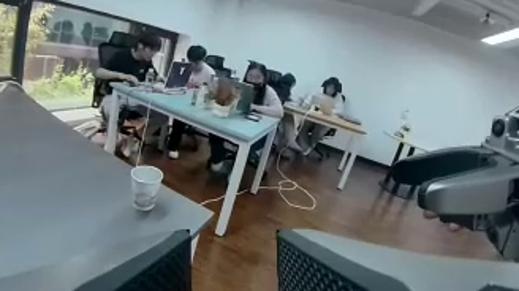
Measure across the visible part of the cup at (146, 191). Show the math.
True size ≈ 11.3 cm
Edge pixels: (146, 165), (146, 211)
Size in pixels = 211 - 165 = 46 px
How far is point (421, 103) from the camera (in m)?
3.79
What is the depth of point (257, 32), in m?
4.70
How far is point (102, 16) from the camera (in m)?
2.60
